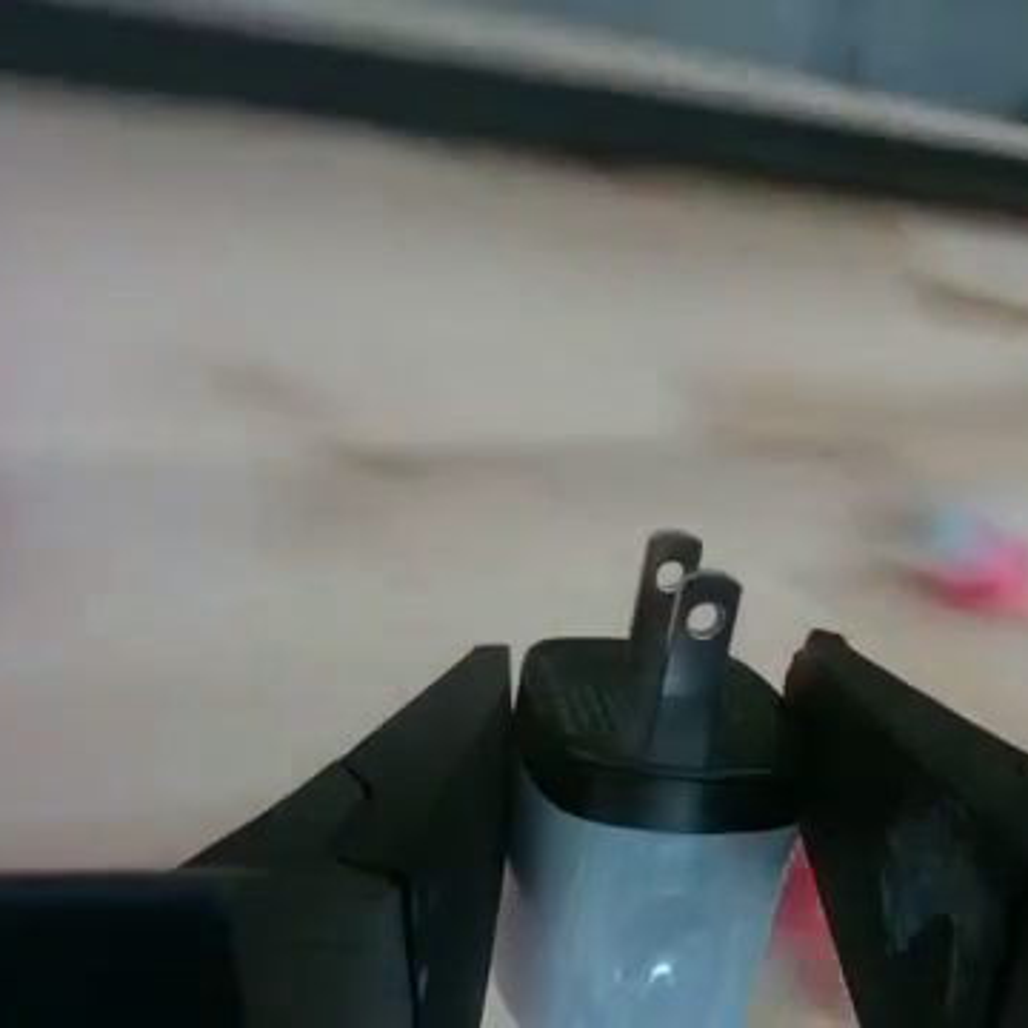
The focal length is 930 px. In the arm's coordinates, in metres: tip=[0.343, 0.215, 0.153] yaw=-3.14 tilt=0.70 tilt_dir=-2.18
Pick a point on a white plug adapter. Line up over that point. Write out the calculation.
White plug adapter: pixel (635, 875)
Where the gripper would land: (656, 683)
Offset right in the image ~ -0.013 m
Offset up in the image ~ -0.019 m
Image right, in the arm's axes = (cos(yaw), sin(yaw)) = (cos(-3.14), sin(-3.14)) = (-1.000, -0.002)
Image up, in the arm's axes = (-sin(yaw), cos(yaw)) = (0.002, -1.000)
Move = offset right * image right + offset up * image up = -0.013 * (-1.000, -0.002) + (-0.019) * (0.002, -1.000) = (0.013, 0.019) m
Target = tip + move = (0.343, 0.215) + (0.013, 0.019) = (0.356, 0.234) m
Distance to move = sqrt(0.013**2 + 0.019**2) = 0.023 m
Lined up before moving (within 0.02 m)? 0.023 >= 0.02, so no
